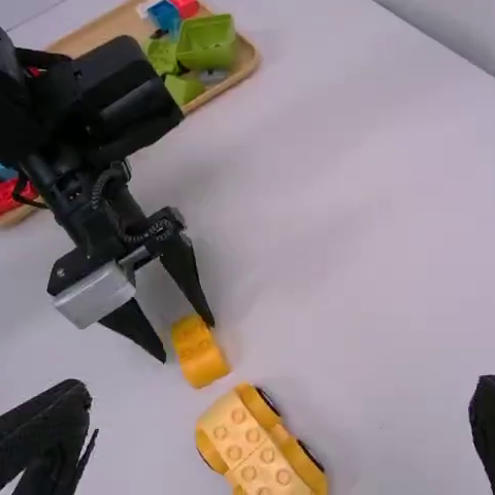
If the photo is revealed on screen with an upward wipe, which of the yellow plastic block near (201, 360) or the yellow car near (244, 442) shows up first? The yellow car.
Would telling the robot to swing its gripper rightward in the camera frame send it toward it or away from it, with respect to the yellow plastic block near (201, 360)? Away from it.
